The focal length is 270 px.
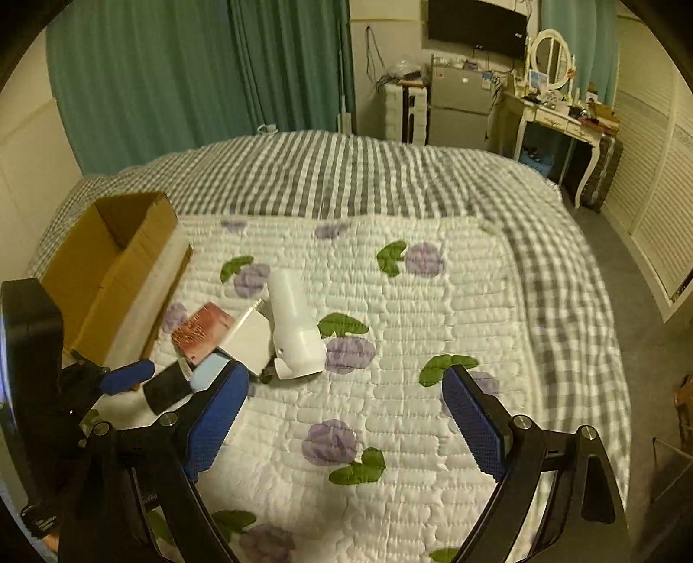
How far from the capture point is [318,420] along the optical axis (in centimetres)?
20.2

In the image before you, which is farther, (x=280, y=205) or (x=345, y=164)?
(x=345, y=164)

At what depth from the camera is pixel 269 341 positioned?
23.6 centimetres

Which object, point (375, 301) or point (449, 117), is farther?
point (449, 117)

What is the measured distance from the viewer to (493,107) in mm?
1327

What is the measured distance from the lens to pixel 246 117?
1.771 m

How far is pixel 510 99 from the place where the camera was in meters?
1.210

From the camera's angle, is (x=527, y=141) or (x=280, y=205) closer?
(x=280, y=205)

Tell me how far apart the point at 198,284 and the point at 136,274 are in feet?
0.289

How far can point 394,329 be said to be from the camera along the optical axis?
0.793 feet

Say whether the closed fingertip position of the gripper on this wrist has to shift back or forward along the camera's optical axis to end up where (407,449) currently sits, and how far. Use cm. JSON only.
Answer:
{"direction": "forward", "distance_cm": 3.8}

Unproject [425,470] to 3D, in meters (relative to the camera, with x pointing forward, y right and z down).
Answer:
(0.153, 0.057, 0.128)

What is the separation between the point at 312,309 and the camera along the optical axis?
26.6 cm

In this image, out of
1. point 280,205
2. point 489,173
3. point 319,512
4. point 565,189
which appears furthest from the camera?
point 565,189

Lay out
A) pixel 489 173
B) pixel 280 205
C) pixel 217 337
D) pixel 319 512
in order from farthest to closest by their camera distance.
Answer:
pixel 489 173, pixel 280 205, pixel 217 337, pixel 319 512

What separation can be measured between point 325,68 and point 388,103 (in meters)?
0.723

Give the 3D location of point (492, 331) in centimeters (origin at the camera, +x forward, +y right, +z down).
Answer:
(20.5, 12.7, 3.5)

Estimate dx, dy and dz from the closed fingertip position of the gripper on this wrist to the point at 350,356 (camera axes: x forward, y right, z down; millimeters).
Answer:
(107, 3, 23)

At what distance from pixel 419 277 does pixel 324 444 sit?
0.179 metres

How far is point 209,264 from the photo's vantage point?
0.307 m

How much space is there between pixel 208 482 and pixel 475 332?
10.39 inches

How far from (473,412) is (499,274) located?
7.67 inches

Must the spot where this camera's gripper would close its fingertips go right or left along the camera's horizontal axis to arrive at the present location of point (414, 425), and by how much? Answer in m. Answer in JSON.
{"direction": "right", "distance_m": 0.050}

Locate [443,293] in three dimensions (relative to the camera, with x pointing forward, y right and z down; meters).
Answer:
(0.247, 0.094, 0.002)

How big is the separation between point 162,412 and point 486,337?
32.1 centimetres

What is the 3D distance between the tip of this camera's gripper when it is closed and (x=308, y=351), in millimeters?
90

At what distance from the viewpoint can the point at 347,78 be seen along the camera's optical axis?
5.047 feet
